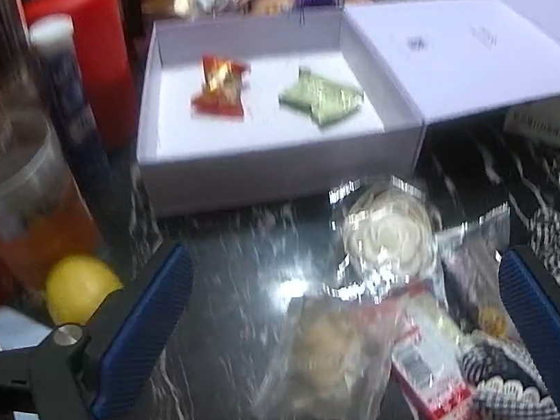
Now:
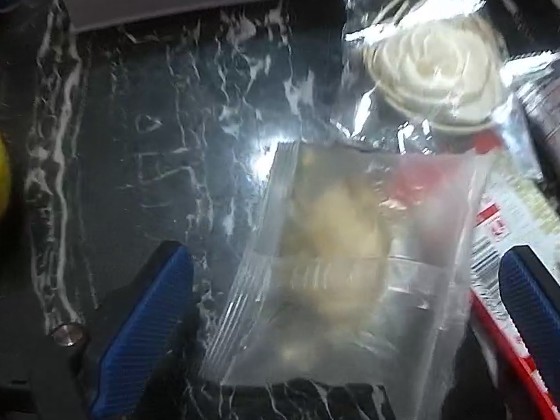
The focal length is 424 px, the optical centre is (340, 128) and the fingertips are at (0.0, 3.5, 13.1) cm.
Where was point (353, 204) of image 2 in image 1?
[332, 327]
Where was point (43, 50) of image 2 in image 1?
[132, 224]
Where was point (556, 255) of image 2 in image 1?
[455, 353]
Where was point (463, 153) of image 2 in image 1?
[399, 297]
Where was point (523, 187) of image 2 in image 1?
[435, 316]
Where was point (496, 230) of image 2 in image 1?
[417, 340]
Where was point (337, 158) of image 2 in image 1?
[324, 303]
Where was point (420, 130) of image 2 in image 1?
[373, 285]
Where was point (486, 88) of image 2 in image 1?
[417, 256]
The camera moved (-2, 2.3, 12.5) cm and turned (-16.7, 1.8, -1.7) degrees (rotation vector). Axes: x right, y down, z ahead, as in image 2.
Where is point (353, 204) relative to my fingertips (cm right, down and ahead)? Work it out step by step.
In image 1: (332, 327)
Lens distortion: large, but it has little effect on this depth
Corrected for the turn = (332, 327) rotated by (16.7, -1.8, 1.7) degrees = (316, 191)
Disparity in x = 316 - 353 = -37 px
Pixels from centre = 316 - 340 = -24 px
Depth = (focal length * move right - pixels from centre * move ahead) / disparity = (424 * (-2) - (-24) * 12.5) / (-37) = (-848 - (-300)) / (-37) = -548 / (-37) = 14.8 cm
Right of the camera = (x - centre x) * depth / focal length = (353 - 340) * 14.8 / 424 = 0.5 cm
Down from the camera = (y - centre y) * depth / focal length = (204 - 128) * 14.8 / 424 = 2.7 cm
From the fingertips = (right, down, depth) - fingertips = (0.5, 2.7, 14.8) - (0.0, 3.5, 13.1) = (0.5, -0.8, 1.7) cm
Between the fingers? no
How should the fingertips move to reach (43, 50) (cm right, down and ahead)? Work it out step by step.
In image 1: (132, 224)
Lens distortion: too large to triangulate
Depth: about 17.6 cm
Right of the camera: about -15.3 cm
Down from the camera: about -4.1 cm
From the fingertips = (right, down, depth) - fingertips = (-15.3, -4.1, 17.6) - (0.0, 3.5, 13.1) = (-15.3, -7.6, 4.5) cm
Between the fingers? no
